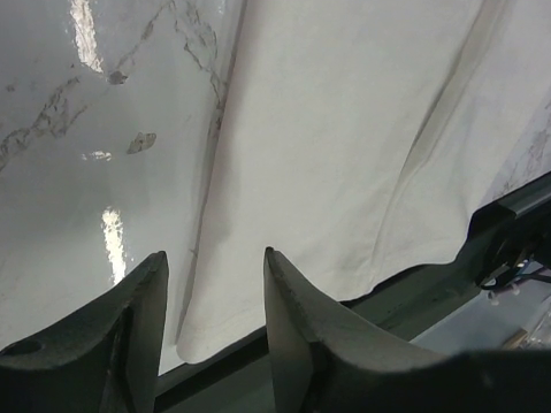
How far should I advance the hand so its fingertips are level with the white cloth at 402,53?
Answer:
Estimated 98 mm.
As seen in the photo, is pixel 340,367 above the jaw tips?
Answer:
No.
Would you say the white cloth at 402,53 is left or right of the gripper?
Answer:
The answer is right.
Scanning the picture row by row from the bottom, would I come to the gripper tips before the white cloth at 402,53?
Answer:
Yes.
